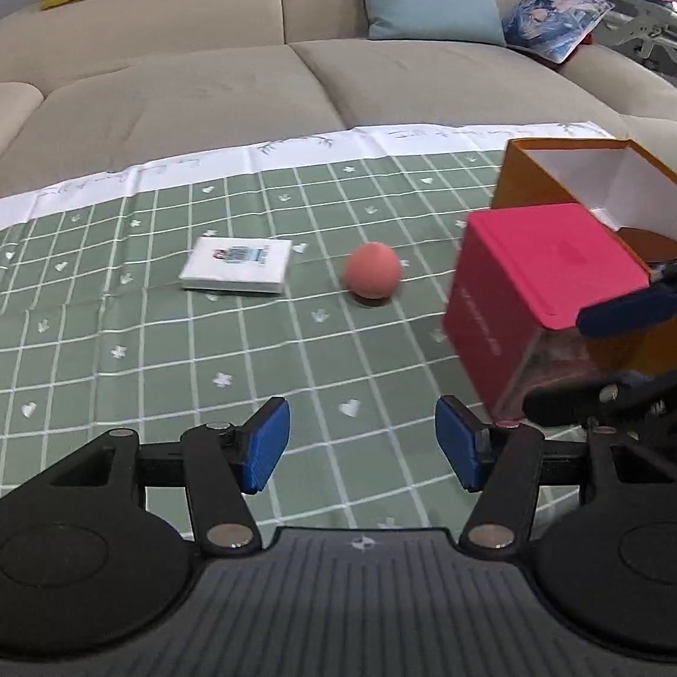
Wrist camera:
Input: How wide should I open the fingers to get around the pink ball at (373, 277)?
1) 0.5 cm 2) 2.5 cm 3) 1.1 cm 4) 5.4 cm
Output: 4
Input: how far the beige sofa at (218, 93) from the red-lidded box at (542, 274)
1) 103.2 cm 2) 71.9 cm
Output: 2
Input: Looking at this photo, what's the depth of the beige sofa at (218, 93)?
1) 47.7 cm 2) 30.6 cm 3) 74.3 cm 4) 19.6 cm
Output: 3
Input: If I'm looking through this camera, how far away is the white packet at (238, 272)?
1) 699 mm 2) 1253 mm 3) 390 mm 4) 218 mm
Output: 3
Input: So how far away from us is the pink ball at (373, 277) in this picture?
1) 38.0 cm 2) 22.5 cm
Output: 1
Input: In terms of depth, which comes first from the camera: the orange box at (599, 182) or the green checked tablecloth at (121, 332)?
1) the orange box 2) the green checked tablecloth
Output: 2
